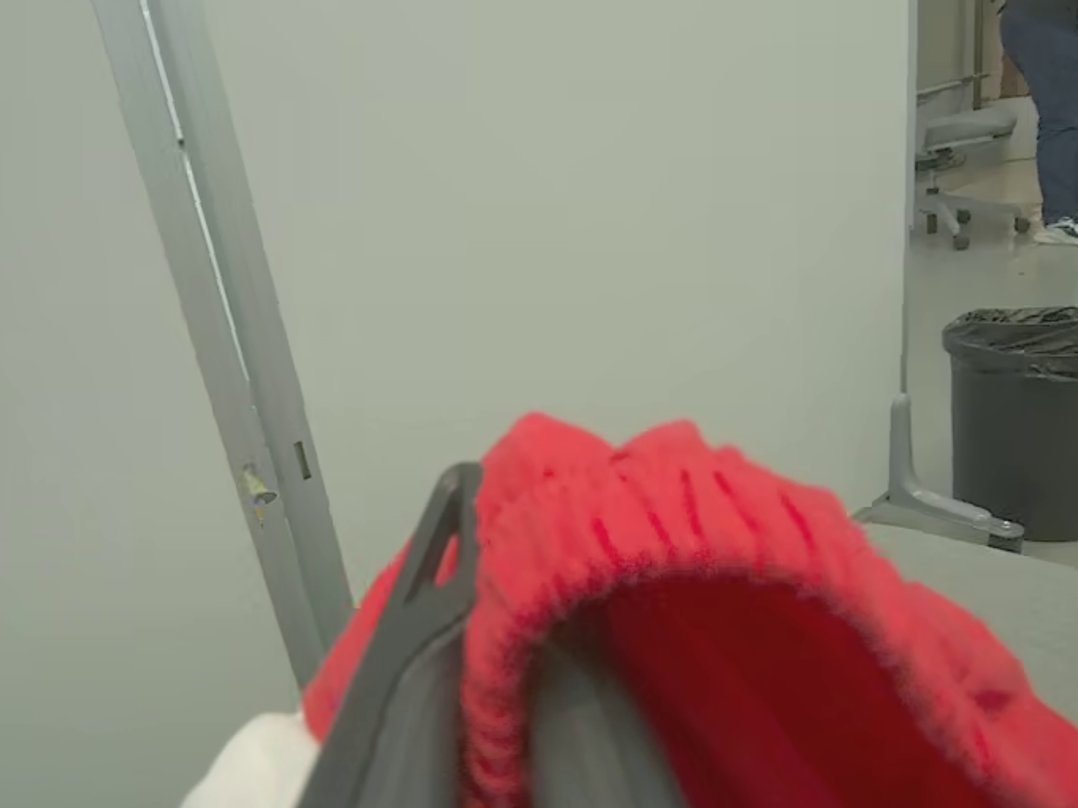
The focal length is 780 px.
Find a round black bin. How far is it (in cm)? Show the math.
Position in the image: (1051, 423)
Edge pixels: (1052, 308), (1052, 542)
Span in the image = 542 - 308 = 234 px
Real span ~ 36.4 cm
Depth = focal length * real span / span in the image = 780 * 36.4 / 234 = 121.3 cm
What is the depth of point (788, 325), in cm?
101.6
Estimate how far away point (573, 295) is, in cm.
80.2
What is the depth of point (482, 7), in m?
0.682
